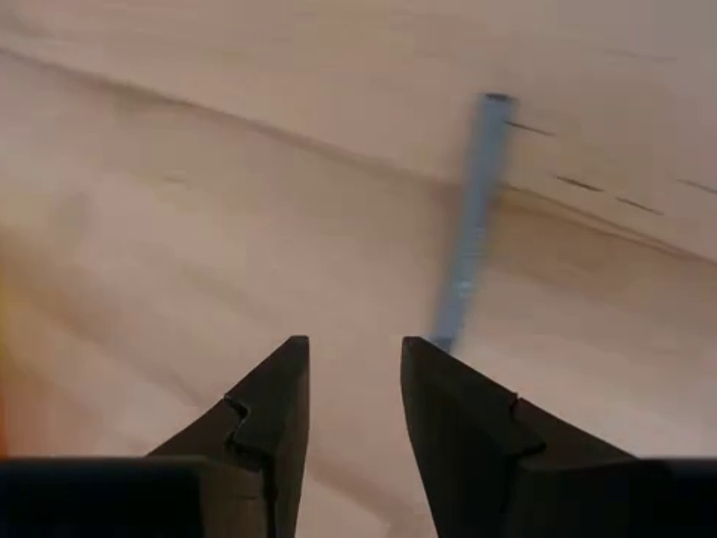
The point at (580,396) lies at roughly 0.153 meters from the camera.
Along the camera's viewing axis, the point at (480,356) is 0.162 meters out.
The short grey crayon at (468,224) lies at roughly 0.150 meters from the camera.
